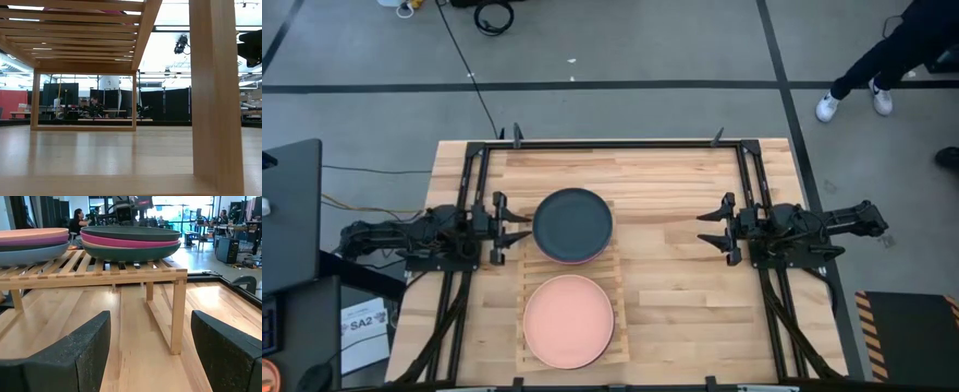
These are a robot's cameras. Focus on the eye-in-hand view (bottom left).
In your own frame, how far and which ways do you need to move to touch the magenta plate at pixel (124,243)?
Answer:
left 25 millimetres; up 6 millimetres; forward 213 millimetres
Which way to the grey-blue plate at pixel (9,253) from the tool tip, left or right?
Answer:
left
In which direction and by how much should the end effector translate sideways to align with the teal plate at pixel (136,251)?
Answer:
left 7 millimetres
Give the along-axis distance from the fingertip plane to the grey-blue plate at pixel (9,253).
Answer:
about 207 millimetres
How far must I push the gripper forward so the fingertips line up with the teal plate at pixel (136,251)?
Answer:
about 216 millimetres
